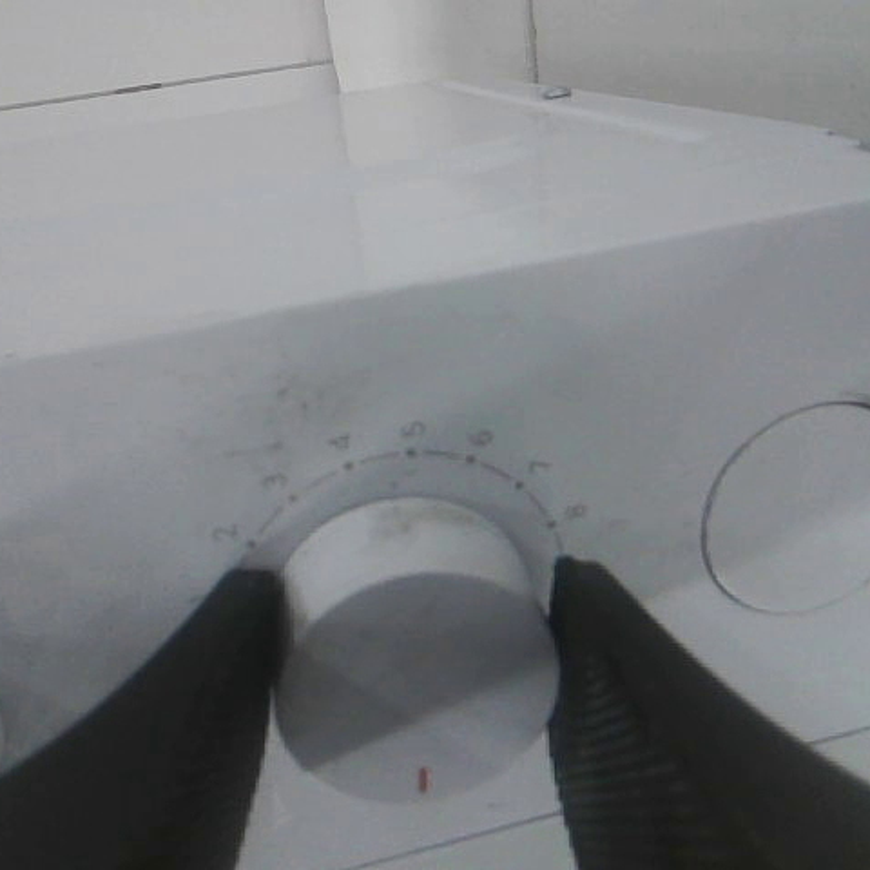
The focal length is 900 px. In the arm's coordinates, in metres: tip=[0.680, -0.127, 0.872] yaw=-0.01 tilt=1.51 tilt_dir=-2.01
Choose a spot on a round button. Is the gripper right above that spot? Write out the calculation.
Round button: pixel (812, 502)
Spot straight below the gripper: (409, 635)
Error right in the picture ≈ -0.009 m (measured parallel to the ground, though from here the point appears right of the landing spot)
Error up in the picture ≈ -0.012 m (measured parallel to the ground, though from here the point appears above the landing spot)
Picture right, in the arm's axes = (cos(yaw), sin(yaw)) = (cos(-0.01), sin(-0.01)) = (1.000, -0.010)
Picture up, in the arm's axes = (-sin(yaw), cos(yaw)) = (0.010, 1.000)
Move = error right * picture right + error up * picture up = -0.009 * (1.000, -0.010) + (-0.012) * (0.010, 1.000) = (-0.009, -0.012) m
Goal = tip + move = (0.680, -0.127) + (-0.009, -0.012) = (0.671, -0.139) m
Distance to move = sqrt((-0.009)^2 + (-0.012)^2) = 0.015 m
Lined up (within 0.02 m)? 0.015 < 0.02, so yes
